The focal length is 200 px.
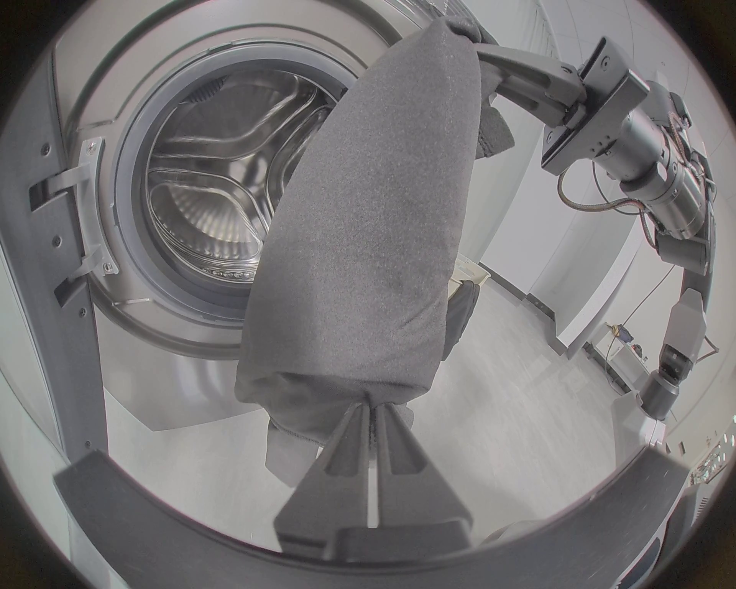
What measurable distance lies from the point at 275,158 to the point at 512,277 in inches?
97.23

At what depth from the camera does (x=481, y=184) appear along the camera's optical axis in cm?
135.6

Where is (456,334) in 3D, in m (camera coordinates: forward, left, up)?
(0.593, -0.284, -0.128)

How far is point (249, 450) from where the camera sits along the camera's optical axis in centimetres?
33.2

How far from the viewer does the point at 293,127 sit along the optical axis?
1.136ft

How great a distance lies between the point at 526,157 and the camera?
54.95 inches

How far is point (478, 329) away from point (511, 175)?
159.9 cm

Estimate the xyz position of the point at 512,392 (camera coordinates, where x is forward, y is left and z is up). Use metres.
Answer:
(0.742, -0.681, -0.460)

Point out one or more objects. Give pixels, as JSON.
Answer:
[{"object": "garment", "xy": [368, 231]}]

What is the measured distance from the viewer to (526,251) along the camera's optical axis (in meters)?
1.788

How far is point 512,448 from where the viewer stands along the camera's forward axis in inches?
19.57

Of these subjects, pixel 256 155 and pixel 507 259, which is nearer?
pixel 256 155

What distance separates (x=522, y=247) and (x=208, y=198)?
8.352 feet

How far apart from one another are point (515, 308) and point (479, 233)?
32.87 inches

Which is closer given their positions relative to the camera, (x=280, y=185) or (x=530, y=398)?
(x=280, y=185)

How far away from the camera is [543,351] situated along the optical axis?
117.9 cm

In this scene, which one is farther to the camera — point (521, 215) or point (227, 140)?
point (521, 215)

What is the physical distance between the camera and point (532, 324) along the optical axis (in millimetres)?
1526
